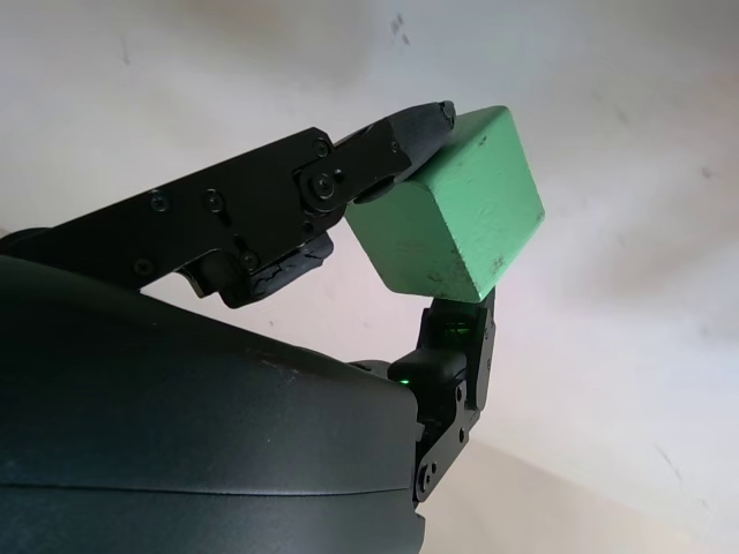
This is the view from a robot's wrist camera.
From where the camera sits, does the surface at [673, 448] lie nearer than the surface at [641, 143]?

No

how far away is the surface at [284, 103] from the camera in this shot
(in millimetres) Reply in plain English.

About 245 mm from the camera.

The surface at [717, 398] and the surface at [651, 441]: which of them is farther from the lens? Reply in plain English.

the surface at [651, 441]

How far is the surface at [641, 143] located from the surface at [651, 441]? (in millimetres) Reply in plain English.

I'd say 369 mm.

Distance of the surface at [555, 531] from the lens? (in millimetres) Reply in plain English.

The camera is 670 mm from the surface at [555, 531].

How far apart, point to point, are the surface at [289, 74] and the surface at [555, 531]? (in millimetres) Reply in plain English.

About 721 mm, straight-line.

how far away is the surface at [289, 74] from the camera in this shot
(in millimetres) Reply in plain English.

229 mm from the camera.

